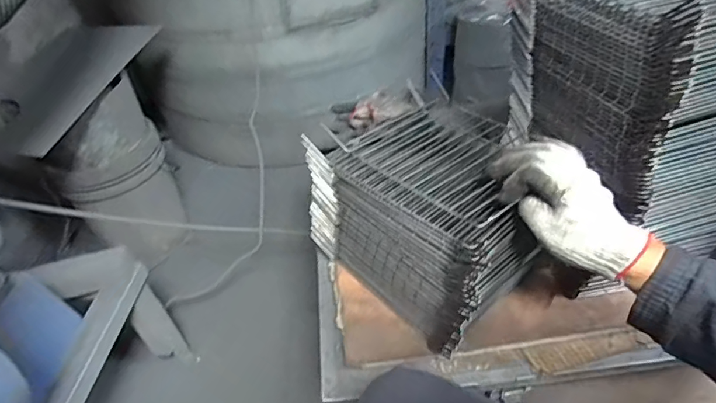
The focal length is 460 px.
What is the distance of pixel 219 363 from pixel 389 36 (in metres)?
1.180

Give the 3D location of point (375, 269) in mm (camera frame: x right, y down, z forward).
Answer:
(25, 95, 637)

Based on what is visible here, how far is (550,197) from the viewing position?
1.504ft

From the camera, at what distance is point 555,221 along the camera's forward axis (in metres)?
0.456

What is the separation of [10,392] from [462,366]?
1.825ft

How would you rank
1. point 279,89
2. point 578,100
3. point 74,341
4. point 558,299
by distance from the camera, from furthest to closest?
point 279,89 → point 74,341 → point 558,299 → point 578,100

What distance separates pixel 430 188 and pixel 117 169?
100.4 cm

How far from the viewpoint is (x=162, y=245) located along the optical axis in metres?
1.384

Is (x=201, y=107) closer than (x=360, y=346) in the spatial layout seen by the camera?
No

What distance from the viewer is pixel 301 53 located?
1.470 meters

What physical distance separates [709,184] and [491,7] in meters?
1.242

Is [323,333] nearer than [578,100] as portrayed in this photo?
No

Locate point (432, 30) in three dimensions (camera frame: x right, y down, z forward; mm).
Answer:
(294, -675, 1800)

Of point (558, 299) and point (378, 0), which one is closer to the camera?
point (558, 299)

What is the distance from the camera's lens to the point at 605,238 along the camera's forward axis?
17.53 inches

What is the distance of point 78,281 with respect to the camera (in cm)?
87.9

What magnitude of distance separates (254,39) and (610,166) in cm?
113.3

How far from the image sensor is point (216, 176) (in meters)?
1.680

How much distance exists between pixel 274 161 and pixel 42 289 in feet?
3.222

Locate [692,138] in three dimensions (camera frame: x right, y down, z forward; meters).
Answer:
(0.369, -0.069, 0.503)

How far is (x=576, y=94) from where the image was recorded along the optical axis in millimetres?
574

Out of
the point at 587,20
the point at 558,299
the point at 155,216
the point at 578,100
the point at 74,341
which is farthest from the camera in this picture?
the point at 155,216

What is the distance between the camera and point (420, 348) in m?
0.610
